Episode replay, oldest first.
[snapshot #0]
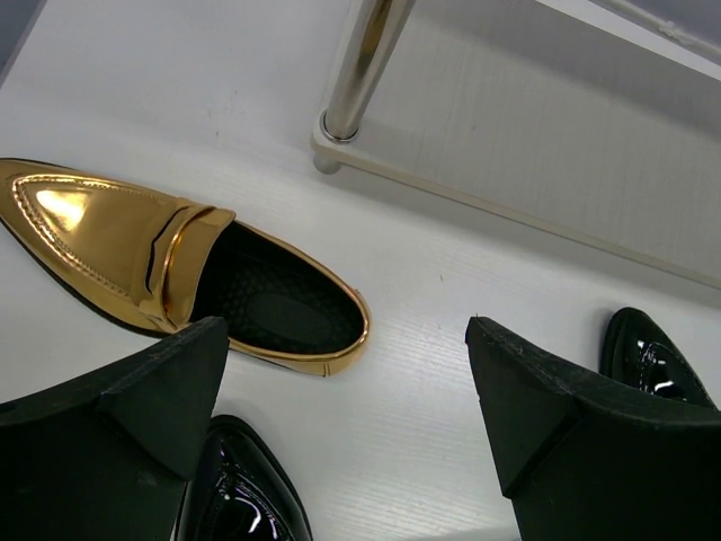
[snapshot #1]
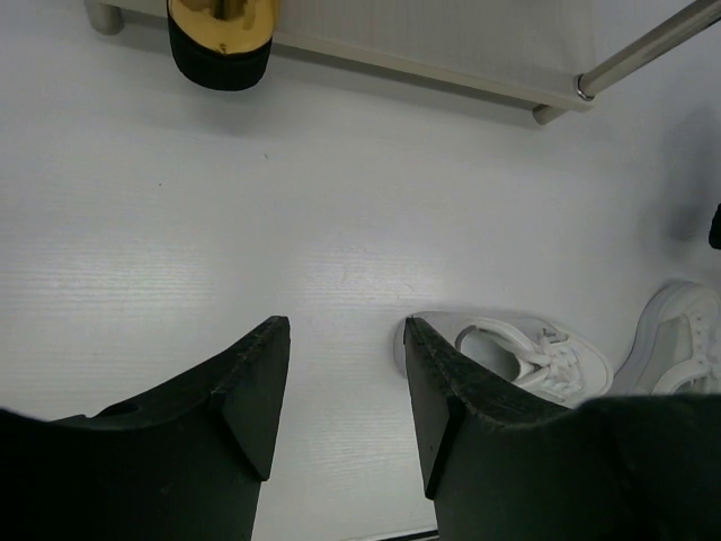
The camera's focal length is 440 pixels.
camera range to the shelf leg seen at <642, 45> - 398 millimeters
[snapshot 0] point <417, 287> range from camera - 388 millimeters
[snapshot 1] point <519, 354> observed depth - 381 millimeters
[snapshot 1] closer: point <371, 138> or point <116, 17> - point <116, 17>
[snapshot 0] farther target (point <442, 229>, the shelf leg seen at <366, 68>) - point <442, 229>
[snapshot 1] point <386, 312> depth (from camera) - 421 millimeters
